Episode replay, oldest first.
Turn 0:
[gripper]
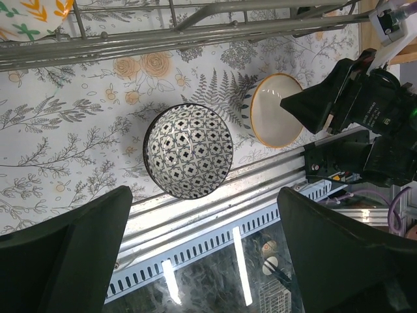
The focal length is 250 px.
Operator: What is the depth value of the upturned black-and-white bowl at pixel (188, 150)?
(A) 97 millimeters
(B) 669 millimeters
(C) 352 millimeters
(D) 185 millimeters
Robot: (C)
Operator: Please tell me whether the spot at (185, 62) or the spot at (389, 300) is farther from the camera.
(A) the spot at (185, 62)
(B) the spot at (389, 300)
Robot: (A)
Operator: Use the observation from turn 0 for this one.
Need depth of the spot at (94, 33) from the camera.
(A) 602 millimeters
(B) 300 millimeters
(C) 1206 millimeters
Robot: (B)
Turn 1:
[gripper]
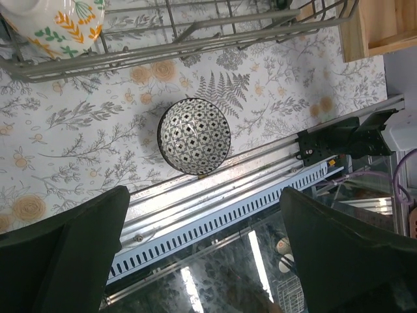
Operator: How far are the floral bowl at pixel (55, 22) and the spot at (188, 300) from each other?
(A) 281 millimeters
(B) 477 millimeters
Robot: (B)
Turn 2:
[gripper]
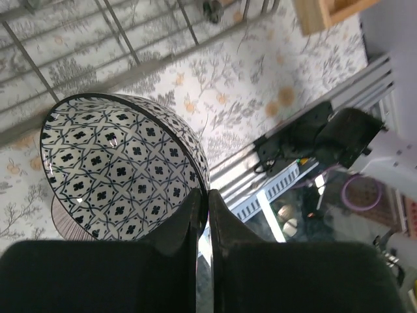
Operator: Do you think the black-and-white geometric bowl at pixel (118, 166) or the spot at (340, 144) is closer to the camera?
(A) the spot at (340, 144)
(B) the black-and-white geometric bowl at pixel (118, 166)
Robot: (B)
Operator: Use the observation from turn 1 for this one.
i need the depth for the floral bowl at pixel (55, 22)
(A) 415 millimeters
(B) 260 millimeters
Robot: (B)
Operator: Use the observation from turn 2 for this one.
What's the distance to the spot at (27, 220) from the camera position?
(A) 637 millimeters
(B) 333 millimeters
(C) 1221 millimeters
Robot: (B)
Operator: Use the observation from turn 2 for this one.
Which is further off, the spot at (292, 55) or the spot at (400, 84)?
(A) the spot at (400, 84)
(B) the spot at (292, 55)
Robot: (A)
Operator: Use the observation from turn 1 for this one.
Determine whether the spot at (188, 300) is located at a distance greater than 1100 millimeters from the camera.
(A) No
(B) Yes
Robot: (A)
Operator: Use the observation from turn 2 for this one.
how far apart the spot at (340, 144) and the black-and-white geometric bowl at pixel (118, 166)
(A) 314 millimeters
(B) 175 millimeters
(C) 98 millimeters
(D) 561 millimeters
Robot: (A)
